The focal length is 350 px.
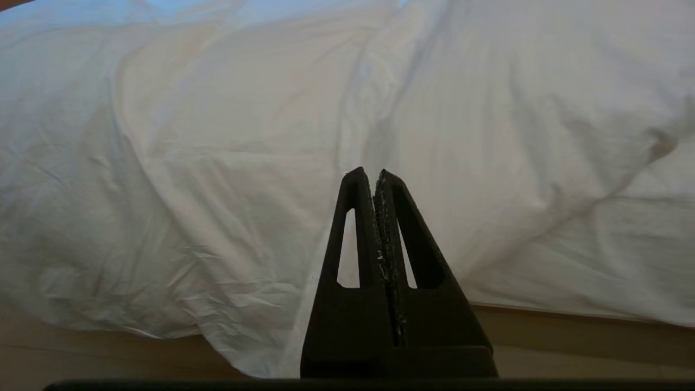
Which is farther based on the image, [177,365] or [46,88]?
[177,365]

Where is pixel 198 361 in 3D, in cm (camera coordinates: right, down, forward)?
(-33.4, 37.2, 78.0)

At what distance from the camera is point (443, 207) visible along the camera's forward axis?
1.155 ft

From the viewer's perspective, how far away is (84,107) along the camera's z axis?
17.87 inches

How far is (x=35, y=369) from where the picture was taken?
2.566 feet

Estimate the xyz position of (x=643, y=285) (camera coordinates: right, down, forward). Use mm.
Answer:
(377, 114, 437)

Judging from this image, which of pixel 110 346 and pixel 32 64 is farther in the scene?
pixel 110 346

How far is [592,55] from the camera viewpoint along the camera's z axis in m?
0.349

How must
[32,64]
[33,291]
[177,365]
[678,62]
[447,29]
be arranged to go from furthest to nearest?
1. [177,365]
2. [33,291]
3. [32,64]
4. [447,29]
5. [678,62]

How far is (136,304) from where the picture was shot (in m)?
0.530

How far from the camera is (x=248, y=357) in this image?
543 millimetres

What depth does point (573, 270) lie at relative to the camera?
17.23 inches

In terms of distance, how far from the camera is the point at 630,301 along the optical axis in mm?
451

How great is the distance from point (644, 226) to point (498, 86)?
24.3 centimetres

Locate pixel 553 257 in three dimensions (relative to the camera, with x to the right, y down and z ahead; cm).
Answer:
(25.6, 7.6, 43.1)

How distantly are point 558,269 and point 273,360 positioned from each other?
40.8 centimetres

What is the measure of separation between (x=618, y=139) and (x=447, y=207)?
0.567 ft

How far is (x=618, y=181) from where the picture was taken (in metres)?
0.347

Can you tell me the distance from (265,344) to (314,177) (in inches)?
10.30

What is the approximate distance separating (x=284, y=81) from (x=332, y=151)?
13.1cm

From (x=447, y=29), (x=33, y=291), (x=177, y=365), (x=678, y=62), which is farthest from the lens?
(x=177, y=365)

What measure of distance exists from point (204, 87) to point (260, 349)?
37.8 centimetres

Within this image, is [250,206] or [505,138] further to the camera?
[250,206]
